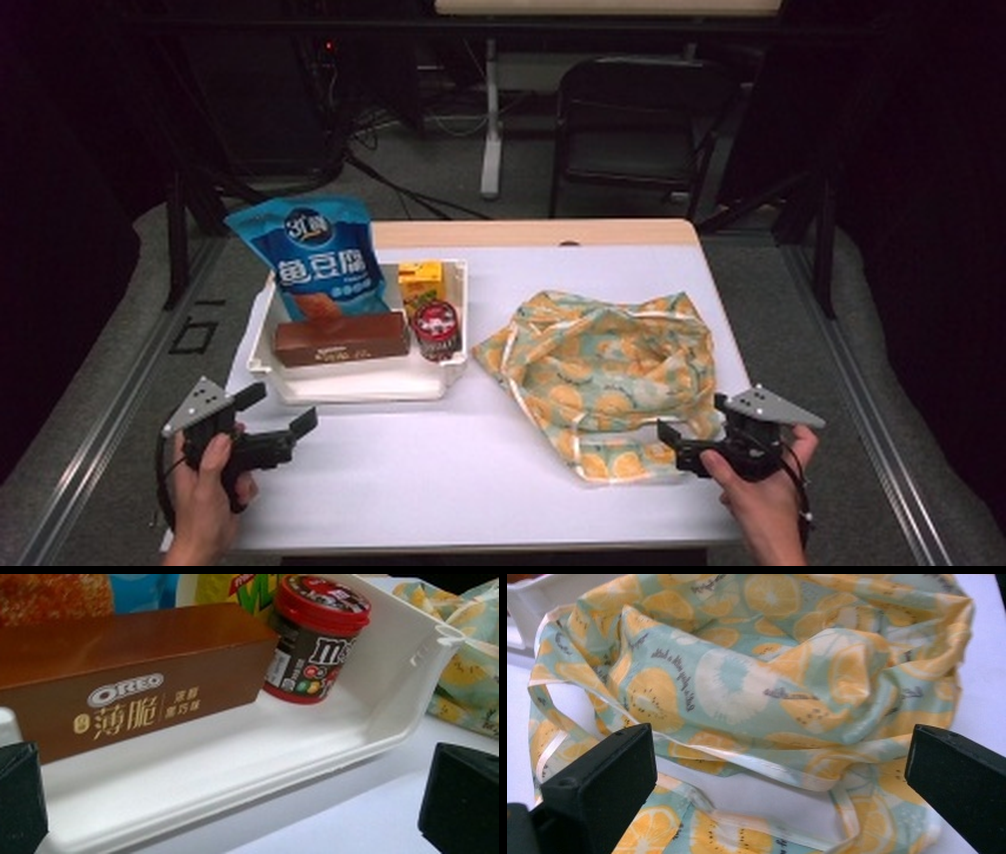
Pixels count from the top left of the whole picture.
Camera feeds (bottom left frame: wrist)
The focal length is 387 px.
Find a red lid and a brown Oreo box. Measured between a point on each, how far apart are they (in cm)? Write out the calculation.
Red lid: pixel (325, 601), depth ≈ 24.5 cm
Brown Oreo box: pixel (98, 682), depth ≈ 18.2 cm
Offset across the image ≈ 14.2 cm
Depth offset = 24.5 − 18.2 = 6.3 cm
Straight-line distance = √(offset across the image² + depth offset²) = √(14.2² + 6.3²) = 15.5 cm
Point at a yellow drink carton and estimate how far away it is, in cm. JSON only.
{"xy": [249, 576], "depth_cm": 27.3}
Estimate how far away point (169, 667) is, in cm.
20.1
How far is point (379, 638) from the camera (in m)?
0.279
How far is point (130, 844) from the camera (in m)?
0.163
